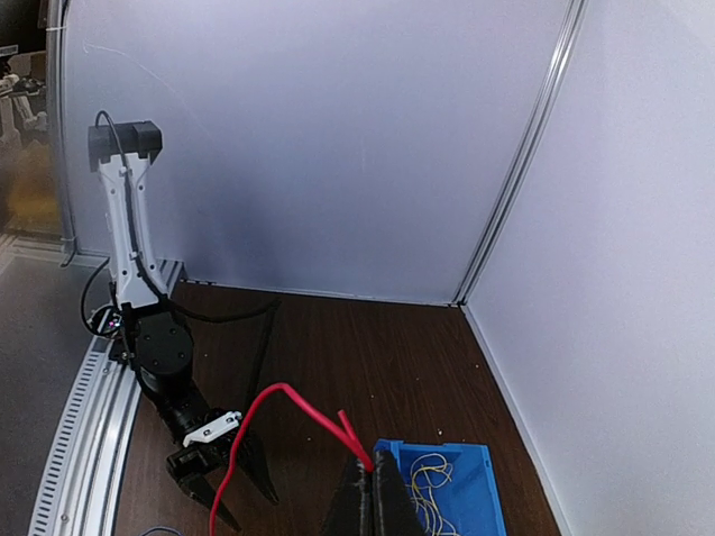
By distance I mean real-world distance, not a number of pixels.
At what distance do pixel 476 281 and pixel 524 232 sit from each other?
221mm

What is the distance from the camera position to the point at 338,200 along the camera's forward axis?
2.646 feet

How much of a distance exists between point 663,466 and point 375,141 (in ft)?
2.527

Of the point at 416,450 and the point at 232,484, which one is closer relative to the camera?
the point at 232,484

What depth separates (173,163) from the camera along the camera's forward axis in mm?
699

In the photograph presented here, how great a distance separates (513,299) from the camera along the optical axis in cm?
81.2

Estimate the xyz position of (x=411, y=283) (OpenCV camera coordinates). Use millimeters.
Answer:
(139, 40, 975)

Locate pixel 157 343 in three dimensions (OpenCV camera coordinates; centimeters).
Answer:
(-19.1, 7.2, 32.5)

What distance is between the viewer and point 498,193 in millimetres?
850

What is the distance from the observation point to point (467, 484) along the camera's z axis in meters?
0.501

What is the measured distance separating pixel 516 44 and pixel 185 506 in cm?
99.5

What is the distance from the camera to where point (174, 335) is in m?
0.339

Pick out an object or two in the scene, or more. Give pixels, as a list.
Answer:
- thin red strand [317, 416]

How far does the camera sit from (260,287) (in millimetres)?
912

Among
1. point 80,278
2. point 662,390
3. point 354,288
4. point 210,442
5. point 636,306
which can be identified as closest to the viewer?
point 210,442

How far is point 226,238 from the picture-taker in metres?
0.822

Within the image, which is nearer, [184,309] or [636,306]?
[636,306]

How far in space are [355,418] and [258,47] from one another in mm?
683
